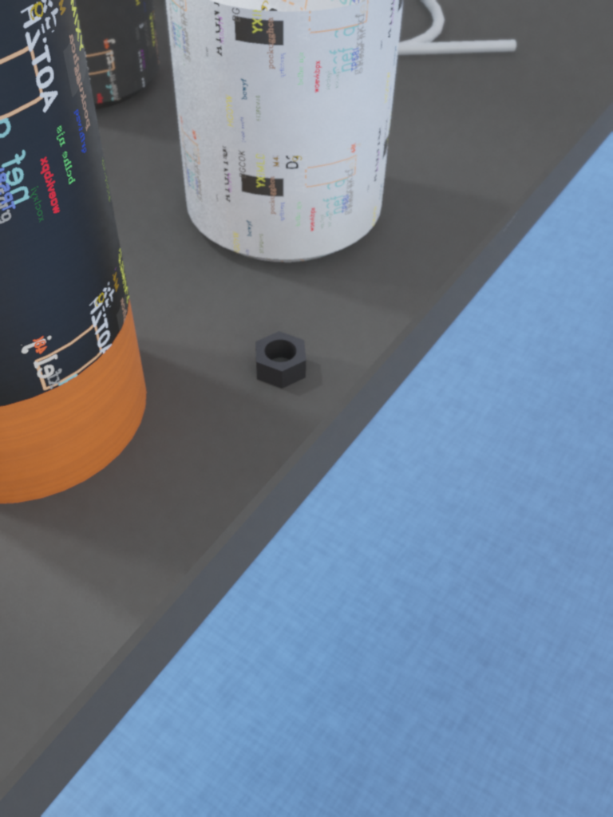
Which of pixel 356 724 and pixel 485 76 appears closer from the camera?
pixel 485 76

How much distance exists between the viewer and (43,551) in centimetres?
22.4

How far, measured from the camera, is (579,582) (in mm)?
981

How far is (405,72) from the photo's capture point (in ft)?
1.349

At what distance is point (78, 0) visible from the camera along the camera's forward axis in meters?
0.338

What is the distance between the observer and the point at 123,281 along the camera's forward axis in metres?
0.223

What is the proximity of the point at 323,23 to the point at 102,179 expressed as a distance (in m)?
0.089

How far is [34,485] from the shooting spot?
0.756ft

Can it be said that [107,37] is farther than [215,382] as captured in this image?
Yes

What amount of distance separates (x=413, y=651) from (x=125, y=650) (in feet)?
2.497

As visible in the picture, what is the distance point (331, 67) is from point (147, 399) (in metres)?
0.117

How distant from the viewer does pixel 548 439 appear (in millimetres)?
1128

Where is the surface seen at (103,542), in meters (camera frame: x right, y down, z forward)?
(-0.056, 0.037, 0.226)

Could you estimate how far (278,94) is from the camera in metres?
0.253

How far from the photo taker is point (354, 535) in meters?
1.018

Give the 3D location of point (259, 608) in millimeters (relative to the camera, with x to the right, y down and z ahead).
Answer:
(-54, 232, 949)

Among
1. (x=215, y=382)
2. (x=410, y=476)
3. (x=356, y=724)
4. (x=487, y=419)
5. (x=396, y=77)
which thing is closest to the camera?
(x=215, y=382)

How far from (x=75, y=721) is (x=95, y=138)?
0.139 m

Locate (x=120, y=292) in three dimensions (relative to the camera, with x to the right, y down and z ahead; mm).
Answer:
(-50, -31, 221)

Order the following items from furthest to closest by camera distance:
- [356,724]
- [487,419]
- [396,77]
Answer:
1. [487,419]
2. [356,724]
3. [396,77]

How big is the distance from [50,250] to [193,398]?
8.7 centimetres

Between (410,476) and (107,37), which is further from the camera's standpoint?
(410,476)

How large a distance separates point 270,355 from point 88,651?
11.2 cm
